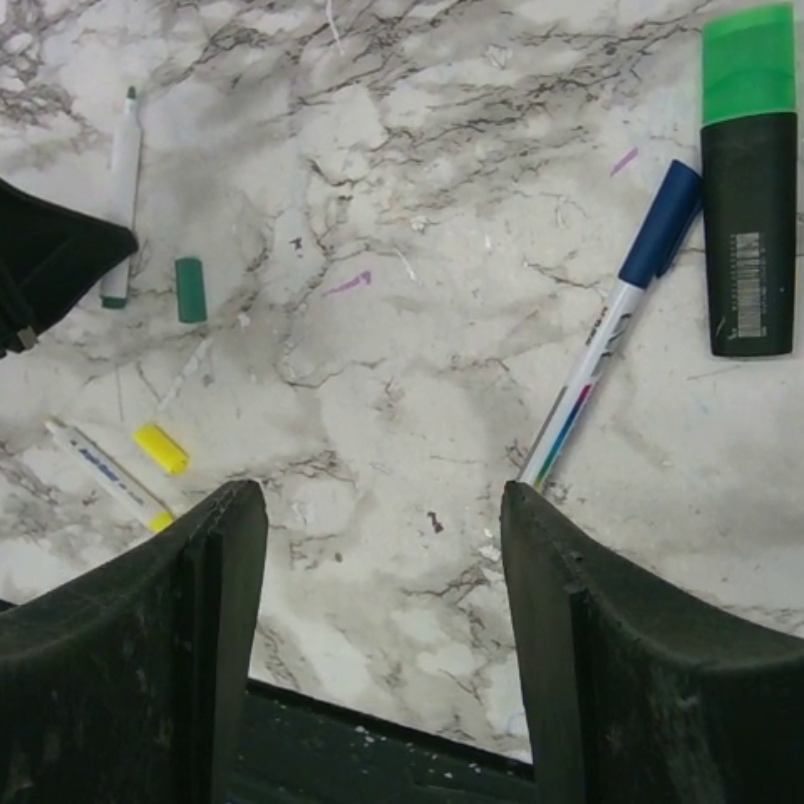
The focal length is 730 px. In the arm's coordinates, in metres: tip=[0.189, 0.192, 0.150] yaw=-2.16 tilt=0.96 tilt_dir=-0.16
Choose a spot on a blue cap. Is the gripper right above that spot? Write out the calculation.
Blue cap: at (675, 208)
Where the gripper would land: (585, 445)
Error right in the image ≈ 0.034 m
Error up in the image ≈ 0.080 m
Image right, in the arm's axes = (cos(yaw), sin(yaw)) = (cos(-2.16), sin(-2.16)) = (-0.556, -0.831)
Image up, in the arm's axes = (-sin(yaw), cos(yaw)) = (0.831, -0.556)
Move = error right * image right + error up * image up = 0.034 * (-0.556, -0.831) + 0.080 * (0.831, -0.556) = (0.048, -0.073) m
New position = tip + move = (0.189, 0.192) + (0.048, -0.073) = (0.237, 0.119) m
Length of the move = sqrt(0.048^2 + (-0.073)^2) = 0.087 m
Lined up (within 0.02 m)? 0.087 >= 0.02, so no
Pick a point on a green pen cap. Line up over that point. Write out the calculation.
Green pen cap: at (749, 37)
Where the gripper would land: (585, 445)
Error right in the image ≈ 0.056 m
Error up in the image ≈ 0.128 m
Image right, in the arm's axes = (cos(yaw), sin(yaw)) = (cos(-2.16), sin(-2.16)) = (-0.556, -0.831)
Image up, in the arm's axes = (-sin(yaw), cos(yaw)) = (0.831, -0.556)
Move = error right * image right + error up * image up = 0.056 * (-0.556, -0.831) + 0.128 * (0.831, -0.556) = (0.075, -0.118) m
New position = tip + move = (0.189, 0.192) + (0.075, -0.118) = (0.264, 0.074) m
Length of the move = sqrt(0.075^2 + (-0.118)^2) = 0.140 m
Lined up before moving (within 0.02 m)? 0.140 >= 0.02, so no
